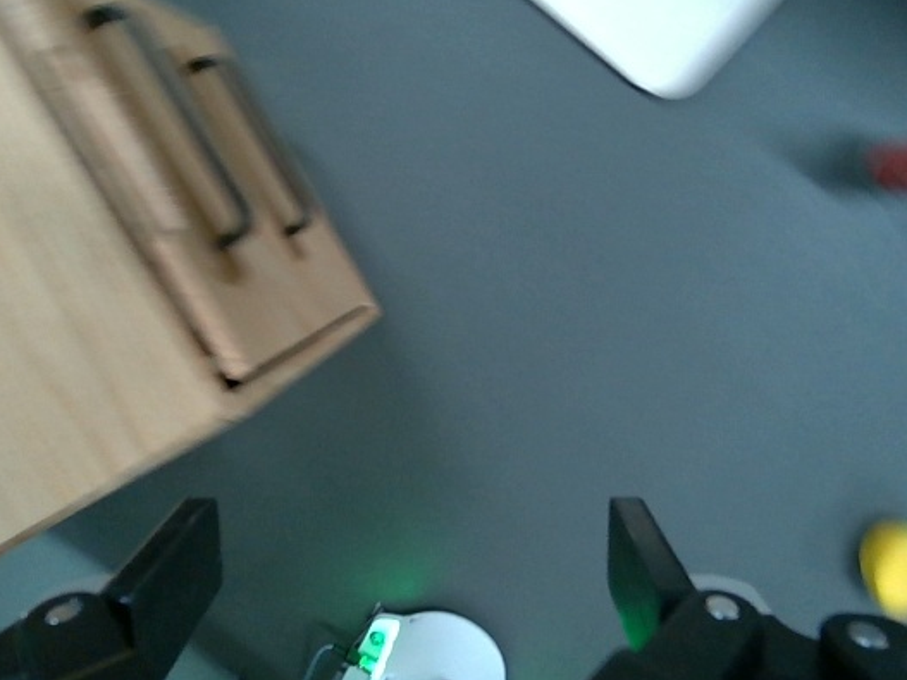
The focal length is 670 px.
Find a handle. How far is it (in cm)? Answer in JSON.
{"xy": [205, 174], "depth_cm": 36.5}
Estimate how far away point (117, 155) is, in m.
0.307
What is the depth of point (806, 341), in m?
0.632
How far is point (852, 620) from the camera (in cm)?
9.2
